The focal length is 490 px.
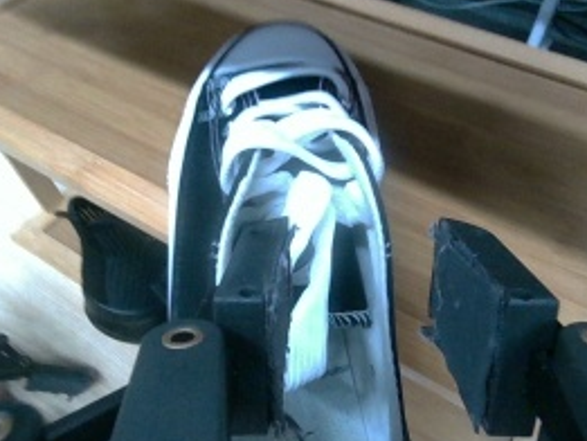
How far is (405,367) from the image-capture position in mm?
183

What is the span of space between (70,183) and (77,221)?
0.225ft

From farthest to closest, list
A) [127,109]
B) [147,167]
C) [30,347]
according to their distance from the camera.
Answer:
1. [30,347]
2. [127,109]
3. [147,167]

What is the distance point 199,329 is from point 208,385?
0.01 metres

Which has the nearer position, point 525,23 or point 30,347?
point 30,347

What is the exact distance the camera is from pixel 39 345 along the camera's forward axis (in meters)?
0.39

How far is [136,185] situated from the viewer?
23.7 cm

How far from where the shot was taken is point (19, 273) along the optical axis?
437 millimetres

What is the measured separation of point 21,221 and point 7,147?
24.2cm

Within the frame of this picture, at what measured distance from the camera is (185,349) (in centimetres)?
6.9

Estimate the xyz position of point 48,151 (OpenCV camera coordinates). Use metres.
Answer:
(-0.124, -0.035, 0.253)

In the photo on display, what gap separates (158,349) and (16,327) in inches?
15.78

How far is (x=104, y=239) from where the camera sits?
0.31m

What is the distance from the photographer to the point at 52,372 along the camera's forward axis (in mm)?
356

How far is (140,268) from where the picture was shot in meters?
0.33

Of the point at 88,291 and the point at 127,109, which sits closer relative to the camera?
the point at 127,109

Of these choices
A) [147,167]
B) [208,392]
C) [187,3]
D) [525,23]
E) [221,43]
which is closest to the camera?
[208,392]

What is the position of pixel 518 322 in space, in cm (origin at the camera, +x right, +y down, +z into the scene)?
(3.4, 1.6, 7.2)

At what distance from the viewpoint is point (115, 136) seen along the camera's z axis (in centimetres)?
26.6

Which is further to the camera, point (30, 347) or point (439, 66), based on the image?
point (30, 347)

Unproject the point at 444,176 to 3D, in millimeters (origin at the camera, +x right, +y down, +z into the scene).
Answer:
(75, -22, 241)

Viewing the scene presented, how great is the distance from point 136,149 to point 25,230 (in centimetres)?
26.2

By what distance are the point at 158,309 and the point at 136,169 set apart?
0.14 m
